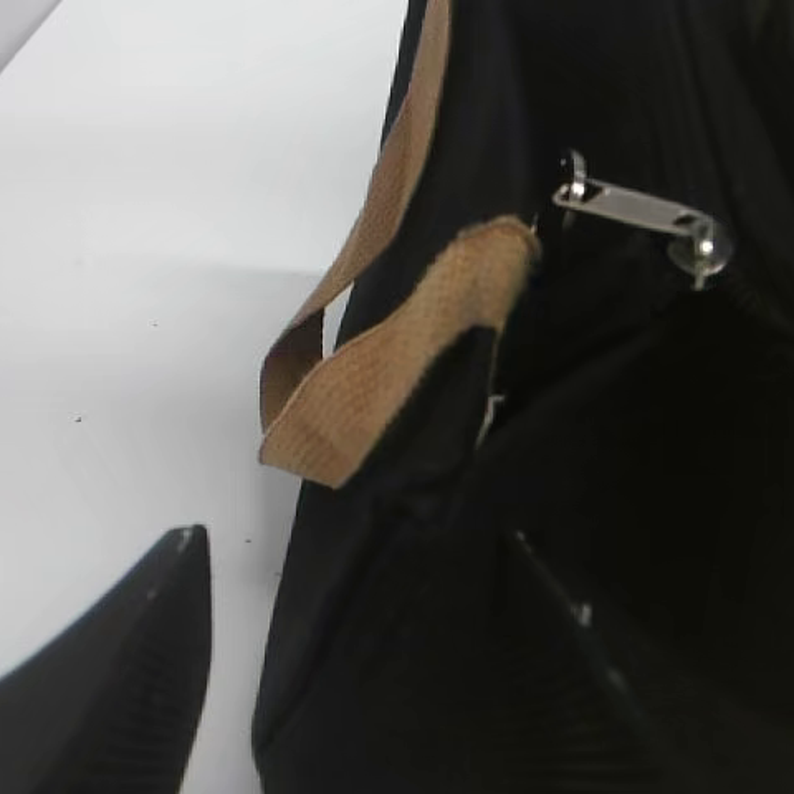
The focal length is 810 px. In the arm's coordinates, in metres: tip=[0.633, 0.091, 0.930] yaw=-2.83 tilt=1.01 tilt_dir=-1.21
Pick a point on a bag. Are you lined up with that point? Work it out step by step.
Bag: pixel (617, 645)
Where the gripper would land if it went straight down: (378, 761)
Gap right in the picture ≈ 0.029 m
Gap up in the picture ≈ -0.018 m (measured in the arm's xy plane; from this camera angle, the point appears above the landing spot)
Picture right, in the arm's axes = (cos(yaw), sin(yaw)) = (cos(-2.83), sin(-2.83)) = (-0.952, -0.307)
Picture up, in the arm's axes = (-sin(yaw), cos(yaw)) = (0.307, -0.952)
Move = gap right · picture right + gap up · picture up = 0.029 · (-0.952, -0.307) + (-0.018) · (0.307, -0.952) = (-0.033, 0.008) m
New position = tip + move = (0.633, 0.091) + (-0.033, 0.008) = (0.600, 0.099) m
Distance to move = √((-0.033)² + 0.008²) = 0.034 m
Lined up (within 0.02 m)? 0.034 ≥ 0.02, so no
